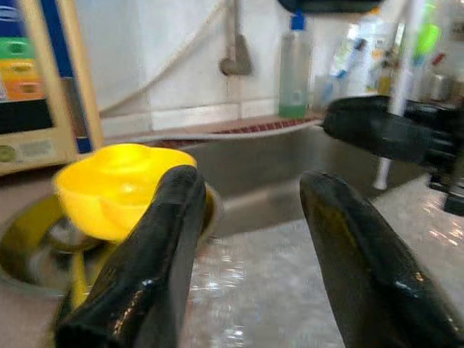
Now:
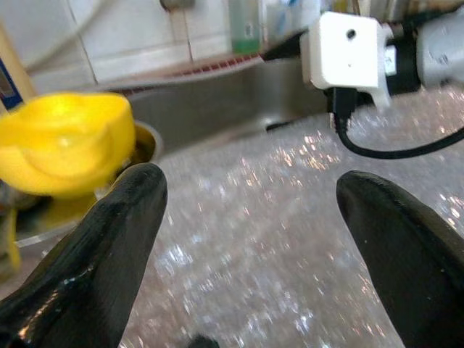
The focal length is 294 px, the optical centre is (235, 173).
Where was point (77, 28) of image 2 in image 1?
[145, 84]
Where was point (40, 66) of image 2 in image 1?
[107, 113]
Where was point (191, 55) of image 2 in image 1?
[240, 114]
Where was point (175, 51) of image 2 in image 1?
[226, 110]
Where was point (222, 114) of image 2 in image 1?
[264, 173]
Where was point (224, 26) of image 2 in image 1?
[273, 91]
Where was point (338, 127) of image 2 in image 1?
moved
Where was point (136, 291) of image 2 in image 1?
on the gripper
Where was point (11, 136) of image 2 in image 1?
[84, 179]
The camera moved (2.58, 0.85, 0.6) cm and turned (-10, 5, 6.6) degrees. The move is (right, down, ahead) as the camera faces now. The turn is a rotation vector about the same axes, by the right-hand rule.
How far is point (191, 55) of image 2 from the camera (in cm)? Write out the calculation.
Same point in image 1: (240, 114)
Lens distortion: small
With the camera's turn undone = (240, 114) rotated by (10, -5, -6.6) degrees = (204, 59)
Shift in x = 204 - 191 = 13 px
Pixels from centre = 204 - 235 = -31 px
Depth = (focal length * move right - pixels from centre * move ahead) / shift = (294 * 2.58 - (-31) * 0.6) / 13 = (758.52 - (-18.6)) / 13 = 777.12 / 13 = 59.8 cm
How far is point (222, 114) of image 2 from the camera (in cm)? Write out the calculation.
Same point in image 1: (264, 173)
Lens distortion: small
With the camera's turn undone = (264, 173) rotated by (10, -5, -6.6) degrees = (235, 119)
Shift in x = 235 - 222 = 13 px
Pixels from centre = 235 - 235 = 0 px
Depth = (focal length * move right - pixels from centre * move ahead) / shift = (294 * 2.58 - 0 * 0.6) / 13 = (758.52 - 0) / 13 = 758.52 / 13 = 58.3 cm
